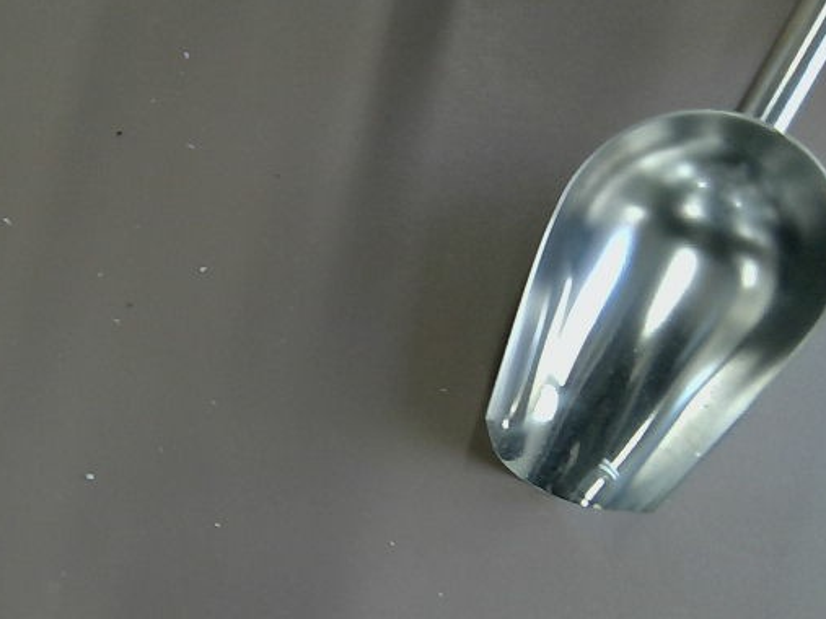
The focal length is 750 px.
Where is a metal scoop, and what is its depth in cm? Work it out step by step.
Position in the image: (683, 276)
Edges: (593, 154), (810, 325)
Size in pixels = sqrt((810 - 593)^2 + (325 - 154)^2) = 276 px
Real size ≈ 9.7 cm
Distance = focal length * real size / size in pixels = 750 * 9.7 / 276 = 26.4 cm
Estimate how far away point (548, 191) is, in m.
0.307
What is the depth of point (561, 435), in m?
0.283
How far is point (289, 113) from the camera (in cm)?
31.5
